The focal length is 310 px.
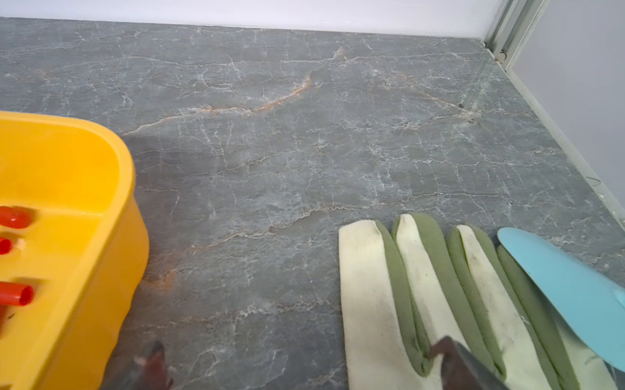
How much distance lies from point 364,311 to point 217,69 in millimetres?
267

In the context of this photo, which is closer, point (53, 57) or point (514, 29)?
point (53, 57)

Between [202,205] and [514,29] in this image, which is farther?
[514,29]

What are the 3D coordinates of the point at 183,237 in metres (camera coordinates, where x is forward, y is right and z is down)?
(0.195, -0.082, 0.025)

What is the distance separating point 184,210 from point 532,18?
0.456 meters

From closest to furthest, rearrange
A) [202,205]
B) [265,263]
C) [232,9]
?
[265,263], [202,205], [232,9]

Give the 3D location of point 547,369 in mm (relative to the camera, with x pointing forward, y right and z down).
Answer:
(157, 112, 78)

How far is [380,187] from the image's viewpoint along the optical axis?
0.238 m

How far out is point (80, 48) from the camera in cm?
33.3

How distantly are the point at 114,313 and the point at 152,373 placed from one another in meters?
0.064

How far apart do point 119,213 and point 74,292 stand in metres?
0.032

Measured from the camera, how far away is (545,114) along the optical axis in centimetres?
31.3

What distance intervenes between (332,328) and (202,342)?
0.223 feet

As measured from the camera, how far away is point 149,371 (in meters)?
0.092

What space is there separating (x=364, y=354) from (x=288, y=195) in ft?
0.352

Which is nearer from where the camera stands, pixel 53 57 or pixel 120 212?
pixel 120 212

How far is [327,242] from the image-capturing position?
20.4cm

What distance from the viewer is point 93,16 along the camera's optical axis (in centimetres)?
38.2

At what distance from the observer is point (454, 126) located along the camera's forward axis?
0.288m

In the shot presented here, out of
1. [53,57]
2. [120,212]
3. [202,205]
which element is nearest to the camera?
[120,212]

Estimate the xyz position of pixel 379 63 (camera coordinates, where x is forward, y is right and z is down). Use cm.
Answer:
(35.0, 7.4, -13.8)

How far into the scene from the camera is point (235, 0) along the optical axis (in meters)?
0.370

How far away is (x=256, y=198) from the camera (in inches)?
8.67
